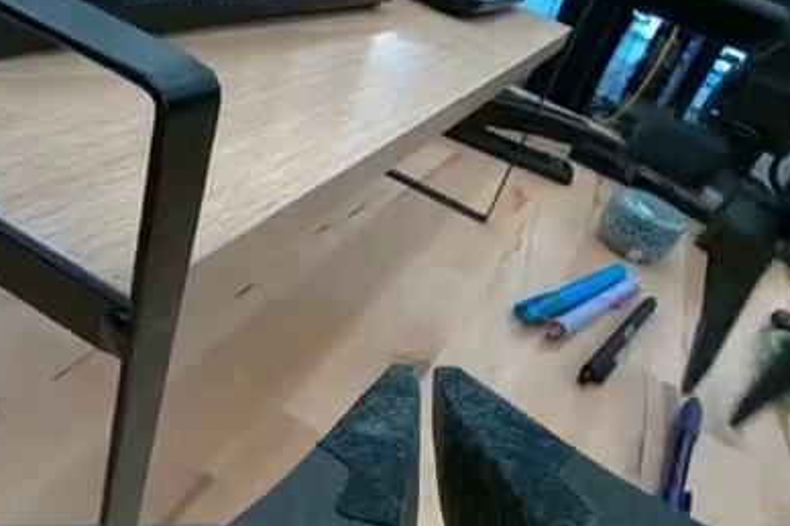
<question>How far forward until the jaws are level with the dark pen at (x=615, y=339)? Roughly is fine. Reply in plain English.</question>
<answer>Roughly 27 centimeters.</answer>
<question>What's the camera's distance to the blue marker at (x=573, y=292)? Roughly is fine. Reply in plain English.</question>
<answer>Approximately 43 centimeters.</answer>
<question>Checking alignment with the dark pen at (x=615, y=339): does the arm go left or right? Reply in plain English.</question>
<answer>Hmm, right.</answer>
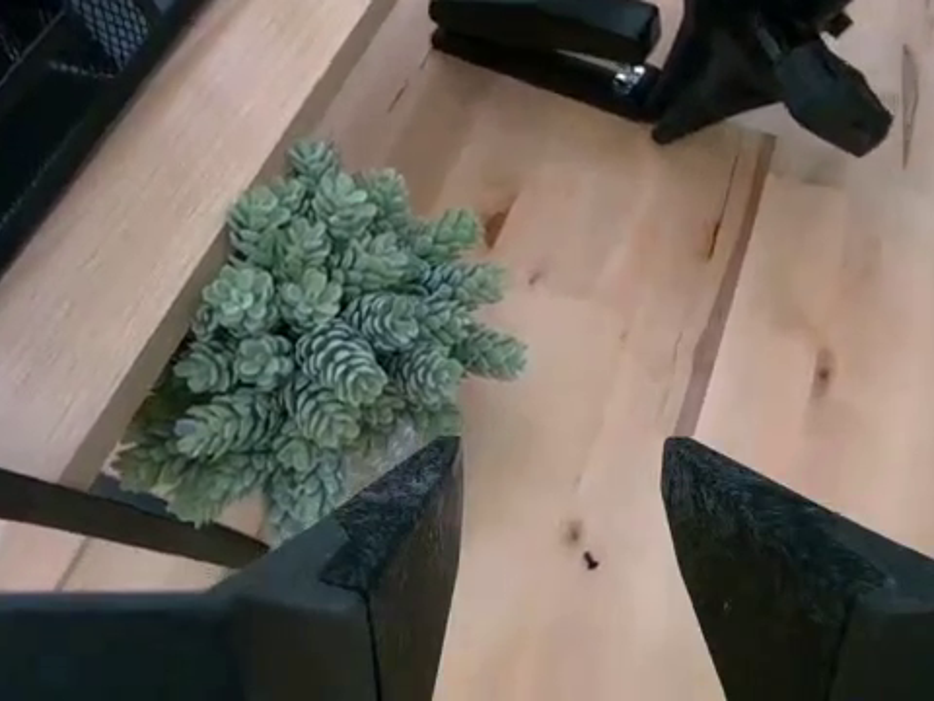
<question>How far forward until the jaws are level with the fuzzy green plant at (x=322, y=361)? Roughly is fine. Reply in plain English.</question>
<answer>Roughly 8 centimeters.</answer>
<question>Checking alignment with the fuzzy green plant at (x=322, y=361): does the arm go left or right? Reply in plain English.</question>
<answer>Hmm, left.</answer>
